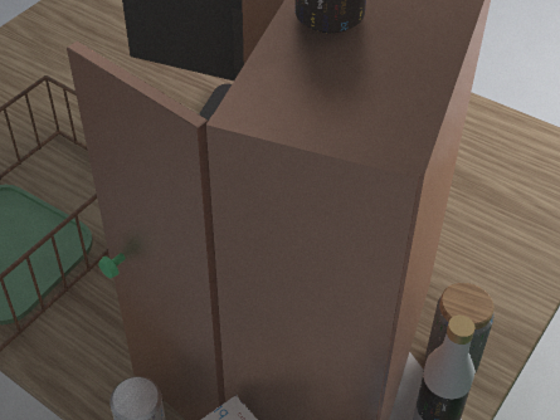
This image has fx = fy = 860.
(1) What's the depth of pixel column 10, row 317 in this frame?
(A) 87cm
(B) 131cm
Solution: (B)
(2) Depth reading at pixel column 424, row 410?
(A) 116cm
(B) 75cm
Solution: (A)
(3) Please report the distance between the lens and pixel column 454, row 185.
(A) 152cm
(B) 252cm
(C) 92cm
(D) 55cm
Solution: (A)
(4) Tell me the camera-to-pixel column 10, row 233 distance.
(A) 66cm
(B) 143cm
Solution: (B)
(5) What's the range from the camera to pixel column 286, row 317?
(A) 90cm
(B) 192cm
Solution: (A)
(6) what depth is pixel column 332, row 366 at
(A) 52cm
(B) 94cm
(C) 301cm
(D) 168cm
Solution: (B)
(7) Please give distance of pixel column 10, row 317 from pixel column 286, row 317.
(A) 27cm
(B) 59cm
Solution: (B)
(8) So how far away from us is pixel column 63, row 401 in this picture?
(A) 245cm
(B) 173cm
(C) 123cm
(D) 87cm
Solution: (C)
